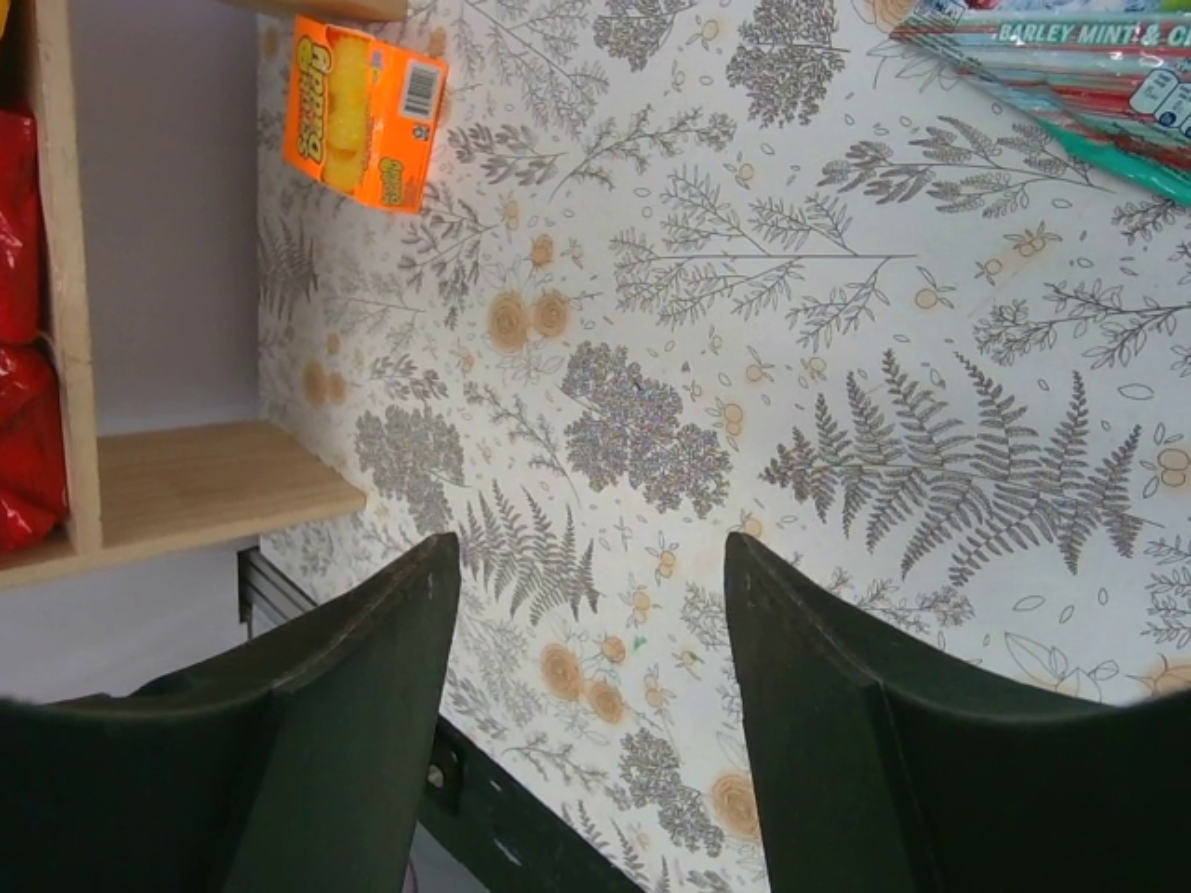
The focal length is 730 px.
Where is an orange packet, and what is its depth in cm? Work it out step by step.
Pixel: (361, 112)
Edge pixels: (342, 191), (373, 38)
Size in pixels = √((373 − 342)² + (191 − 38)²) = 156 px
Physical size ≈ 10.2 cm
Distance from the camera = focal length × physical size ÷ size in pixels = 730 × 10.2 ÷ 156 = 47.7 cm
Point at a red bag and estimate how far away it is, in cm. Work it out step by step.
Pixel: (30, 417)
Edge pixels: (33, 350), (33, 544)
Size in pixels = 544 − 350 = 194 px
Physical size ≈ 12.4 cm
Distance from the camera = focal length × physical size ÷ size in pixels = 730 × 12.4 ÷ 194 = 46.7 cm
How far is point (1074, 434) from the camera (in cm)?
27.7
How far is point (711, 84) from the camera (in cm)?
35.8
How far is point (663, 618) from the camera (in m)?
0.43
